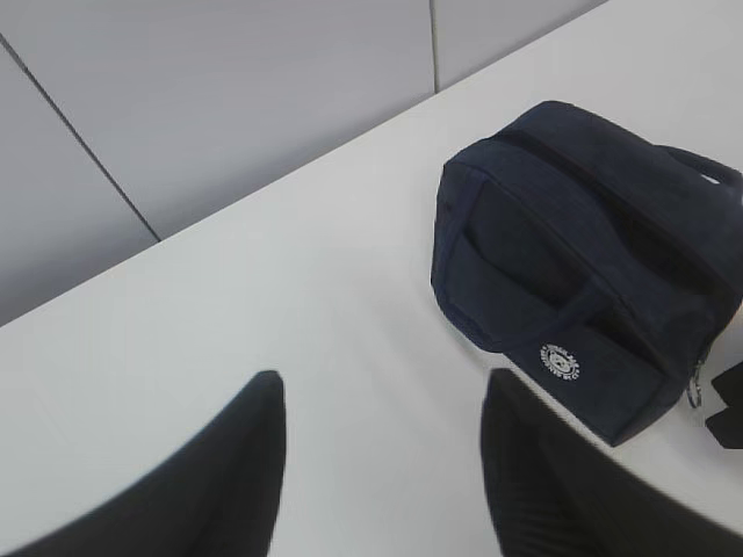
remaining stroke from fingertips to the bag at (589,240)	9.4 in
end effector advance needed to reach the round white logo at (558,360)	11.0 in
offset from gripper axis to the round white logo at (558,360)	5.4 in right, then 5.9 in down
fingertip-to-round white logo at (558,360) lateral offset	5.4 in right
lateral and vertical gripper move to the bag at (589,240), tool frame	5.2 in right, then 1.6 in down
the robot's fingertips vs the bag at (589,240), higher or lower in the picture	lower
